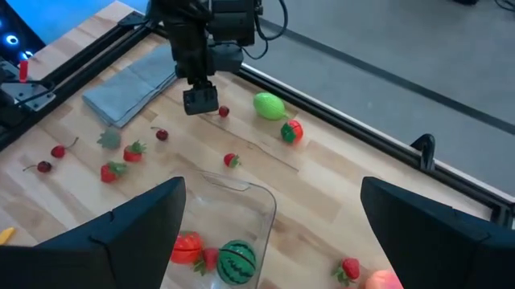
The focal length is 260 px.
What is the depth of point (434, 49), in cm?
186.0
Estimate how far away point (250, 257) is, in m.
0.381
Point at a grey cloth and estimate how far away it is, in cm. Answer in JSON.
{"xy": [117, 99], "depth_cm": 57.2}
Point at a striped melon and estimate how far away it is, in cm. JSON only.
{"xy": [236, 257], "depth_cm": 37.5}
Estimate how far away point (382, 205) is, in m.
0.094
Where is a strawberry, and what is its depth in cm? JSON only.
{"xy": [134, 149], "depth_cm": 49.3}
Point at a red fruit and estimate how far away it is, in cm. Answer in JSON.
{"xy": [187, 251], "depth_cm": 38.9}
